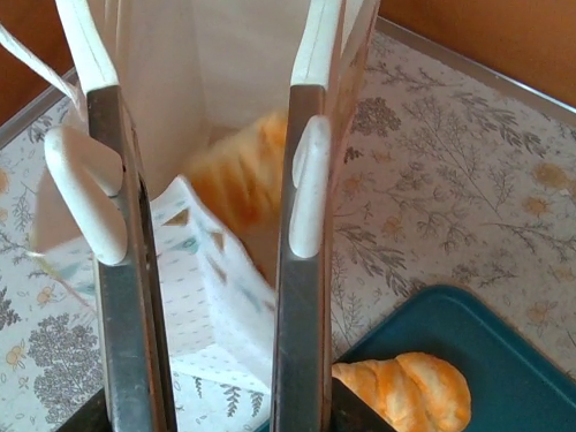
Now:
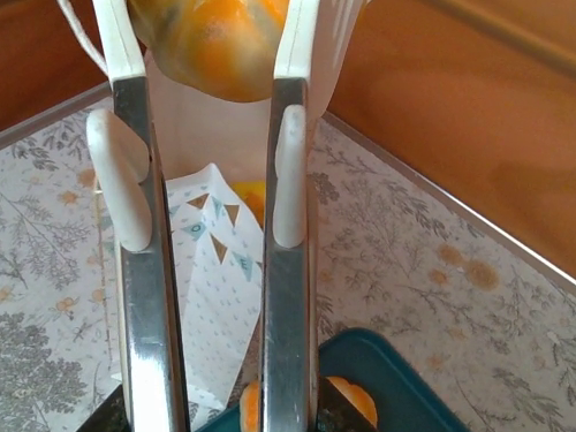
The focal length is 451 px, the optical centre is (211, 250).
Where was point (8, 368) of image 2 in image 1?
[62, 373]
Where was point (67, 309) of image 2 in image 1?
hidden
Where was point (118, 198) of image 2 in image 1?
moved
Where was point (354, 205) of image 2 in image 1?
[420, 131]
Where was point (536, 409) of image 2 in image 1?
out of view
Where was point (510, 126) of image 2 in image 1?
out of view
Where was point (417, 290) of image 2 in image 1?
[509, 227]
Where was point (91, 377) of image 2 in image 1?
hidden
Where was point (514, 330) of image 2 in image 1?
out of view
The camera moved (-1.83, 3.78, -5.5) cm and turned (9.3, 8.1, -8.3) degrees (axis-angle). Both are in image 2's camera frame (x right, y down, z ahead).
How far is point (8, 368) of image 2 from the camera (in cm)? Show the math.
Same point in image 1: (62, 373)
Lens distortion: small
Corrected for the turn = (62, 373) rotated by (-9.3, -8.1, 8.3) degrees = (-49, 436)
Shift in y = 436 - 368 = 68 px
Pixels from centre = 436 - 250 = 186 px
Depth = (focal length * move down - pixels from centre * move ahead) / shift = (451 * 3.78 - 186 * (-5.5)) / 68 = (1704.78 - (-1023)) / 68 = 2727.78 / 68 = 40.1 cm
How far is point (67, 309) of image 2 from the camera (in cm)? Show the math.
Same point in image 1: hidden, so can't triangulate
Estimated depth: about 43.8 cm
